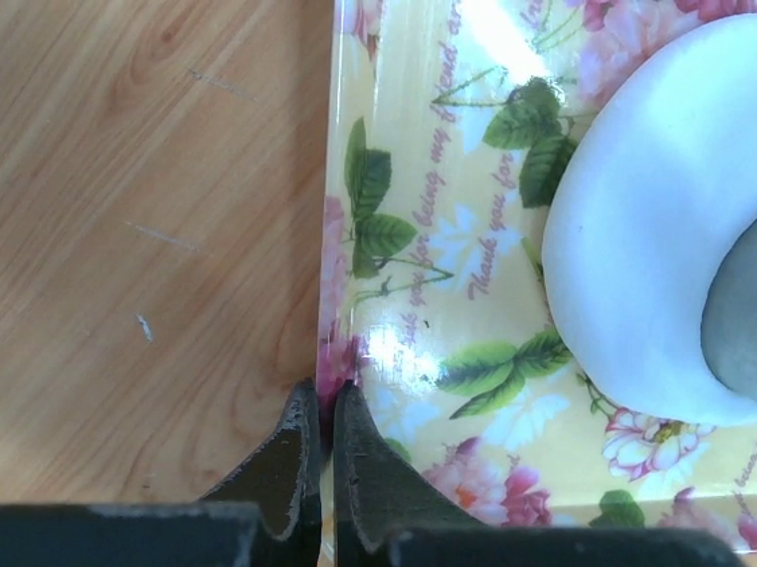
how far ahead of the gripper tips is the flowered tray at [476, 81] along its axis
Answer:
4.1 cm.
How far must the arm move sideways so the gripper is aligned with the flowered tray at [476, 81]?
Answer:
3.2 cm right.
